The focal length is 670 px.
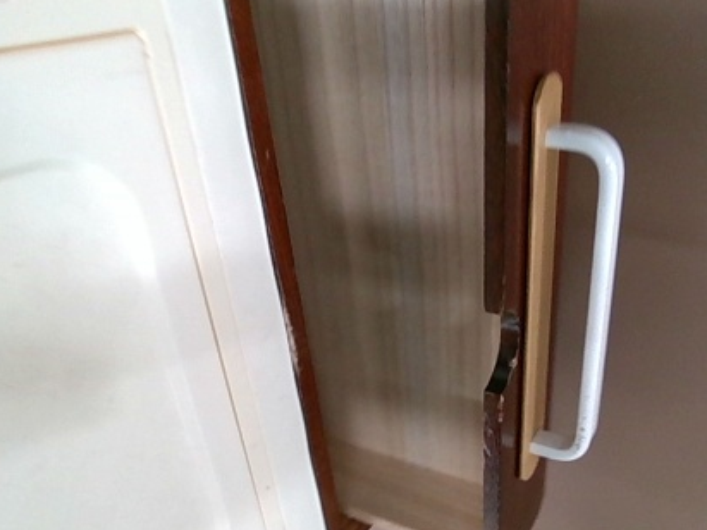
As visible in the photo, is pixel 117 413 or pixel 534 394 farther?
pixel 534 394

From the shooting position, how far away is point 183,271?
0.271 meters

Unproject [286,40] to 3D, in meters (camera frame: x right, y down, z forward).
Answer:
(-0.027, -0.094, 0.296)

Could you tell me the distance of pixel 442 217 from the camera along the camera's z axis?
32.1 cm

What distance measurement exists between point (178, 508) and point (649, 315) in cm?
32.2

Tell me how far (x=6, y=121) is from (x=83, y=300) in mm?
61

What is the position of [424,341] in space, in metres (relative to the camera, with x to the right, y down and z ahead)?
(0.039, 0.042, 0.360)

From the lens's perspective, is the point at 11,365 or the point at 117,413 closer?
the point at 11,365

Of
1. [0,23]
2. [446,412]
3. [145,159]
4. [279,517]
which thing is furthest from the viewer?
[446,412]

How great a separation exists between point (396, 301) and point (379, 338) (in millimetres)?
27

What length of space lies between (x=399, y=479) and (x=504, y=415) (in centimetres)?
13.6

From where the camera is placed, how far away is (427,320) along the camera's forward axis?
0.353 m

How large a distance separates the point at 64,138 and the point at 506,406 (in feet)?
0.680

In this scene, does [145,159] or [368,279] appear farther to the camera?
[368,279]

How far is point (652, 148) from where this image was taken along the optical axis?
1.290 feet

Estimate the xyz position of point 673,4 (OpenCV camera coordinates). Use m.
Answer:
(0.175, -0.143, 0.358)

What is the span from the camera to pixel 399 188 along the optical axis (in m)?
0.325

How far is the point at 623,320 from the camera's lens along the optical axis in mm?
449

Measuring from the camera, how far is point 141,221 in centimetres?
25.3

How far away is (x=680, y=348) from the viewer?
0.432m

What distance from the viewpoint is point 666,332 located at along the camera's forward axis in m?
0.433

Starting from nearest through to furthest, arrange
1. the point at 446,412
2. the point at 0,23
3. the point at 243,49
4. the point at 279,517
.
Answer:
1. the point at 0,23
2. the point at 243,49
3. the point at 279,517
4. the point at 446,412

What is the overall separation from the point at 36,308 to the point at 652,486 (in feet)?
1.495
